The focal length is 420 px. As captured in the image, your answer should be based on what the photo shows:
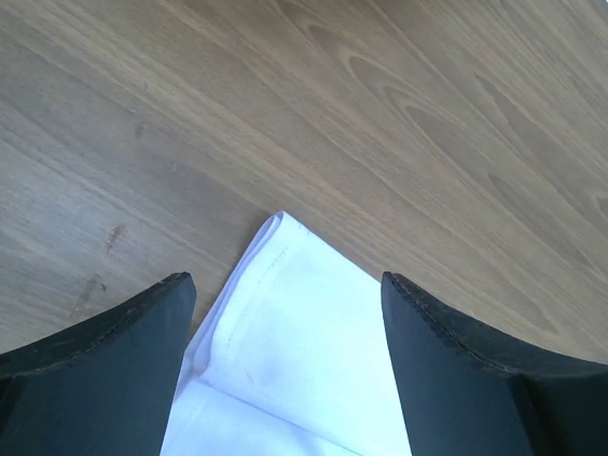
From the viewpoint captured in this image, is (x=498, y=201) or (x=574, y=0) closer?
(x=498, y=201)

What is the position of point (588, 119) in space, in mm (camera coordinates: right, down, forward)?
(290, -111, 429)

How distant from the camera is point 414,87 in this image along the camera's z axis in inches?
12.79

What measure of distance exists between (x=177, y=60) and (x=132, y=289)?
132 millimetres

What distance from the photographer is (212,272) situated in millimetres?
236

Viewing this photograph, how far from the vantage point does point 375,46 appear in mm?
313

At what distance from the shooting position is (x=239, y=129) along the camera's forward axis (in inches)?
10.06

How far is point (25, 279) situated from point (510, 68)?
1.332ft

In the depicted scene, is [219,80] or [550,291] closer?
[219,80]

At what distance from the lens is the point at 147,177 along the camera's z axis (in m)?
0.227

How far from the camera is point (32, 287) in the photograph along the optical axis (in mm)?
196

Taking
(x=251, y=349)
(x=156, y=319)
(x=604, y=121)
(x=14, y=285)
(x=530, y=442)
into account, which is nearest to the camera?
(x=530, y=442)

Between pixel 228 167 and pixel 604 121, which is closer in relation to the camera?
pixel 228 167

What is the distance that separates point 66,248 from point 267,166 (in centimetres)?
11.9

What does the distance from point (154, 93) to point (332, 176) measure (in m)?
0.119

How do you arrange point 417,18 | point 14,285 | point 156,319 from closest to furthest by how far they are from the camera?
point 156,319, point 14,285, point 417,18

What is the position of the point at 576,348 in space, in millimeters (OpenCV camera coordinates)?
(243, 108, 371)

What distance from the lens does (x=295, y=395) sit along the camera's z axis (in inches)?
9.59

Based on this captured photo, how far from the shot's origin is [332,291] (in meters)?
0.263

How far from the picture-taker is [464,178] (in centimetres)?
33.6

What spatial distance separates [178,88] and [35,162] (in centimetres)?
8.5

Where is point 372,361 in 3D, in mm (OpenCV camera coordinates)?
(44, 87, 271)

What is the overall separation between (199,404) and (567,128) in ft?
1.353
